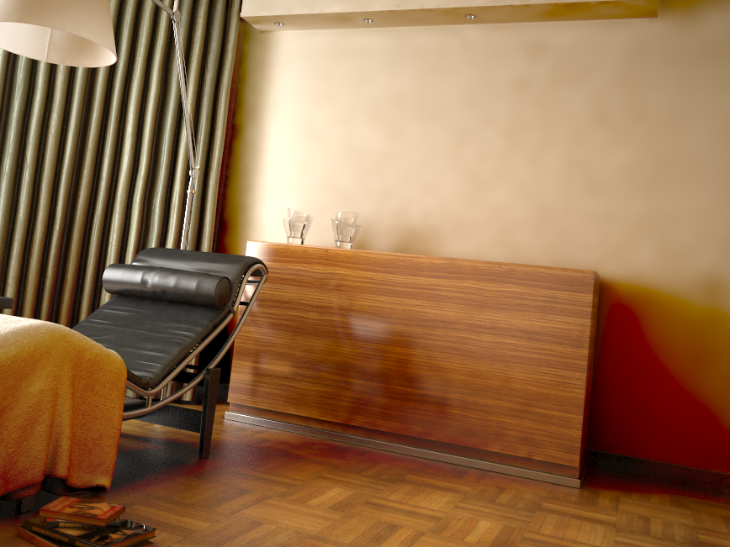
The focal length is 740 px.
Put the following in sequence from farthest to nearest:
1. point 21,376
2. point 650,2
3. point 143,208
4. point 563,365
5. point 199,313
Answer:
point 143,208, point 650,2, point 563,365, point 199,313, point 21,376

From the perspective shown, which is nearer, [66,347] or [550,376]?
[66,347]

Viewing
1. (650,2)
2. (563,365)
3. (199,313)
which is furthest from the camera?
(650,2)

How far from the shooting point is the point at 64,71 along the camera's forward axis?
374cm

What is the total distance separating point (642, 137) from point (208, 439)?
2.40 m

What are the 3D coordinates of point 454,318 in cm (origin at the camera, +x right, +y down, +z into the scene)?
(40, 20, 335)

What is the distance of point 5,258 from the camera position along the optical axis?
3696 millimetres

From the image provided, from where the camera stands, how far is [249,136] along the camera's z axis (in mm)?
4283

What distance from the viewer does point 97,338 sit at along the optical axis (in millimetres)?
2867

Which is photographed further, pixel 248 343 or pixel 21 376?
pixel 248 343

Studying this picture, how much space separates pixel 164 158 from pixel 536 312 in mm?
2122

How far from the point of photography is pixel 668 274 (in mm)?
3465

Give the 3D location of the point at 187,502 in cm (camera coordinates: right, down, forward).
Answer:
(-55, 70, 231)

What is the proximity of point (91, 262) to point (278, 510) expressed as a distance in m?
2.09

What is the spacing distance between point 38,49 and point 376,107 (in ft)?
6.13

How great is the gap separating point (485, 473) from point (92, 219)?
7.72ft

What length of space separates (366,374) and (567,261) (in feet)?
3.65

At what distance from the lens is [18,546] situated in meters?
1.80

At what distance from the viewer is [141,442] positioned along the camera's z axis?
3.02 meters

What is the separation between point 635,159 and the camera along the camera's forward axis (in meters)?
3.54

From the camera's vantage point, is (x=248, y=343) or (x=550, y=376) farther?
(x=248, y=343)

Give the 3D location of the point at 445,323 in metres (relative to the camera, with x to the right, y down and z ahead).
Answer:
(0.36, 0.22, 3.36)

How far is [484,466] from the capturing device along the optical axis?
3274 mm
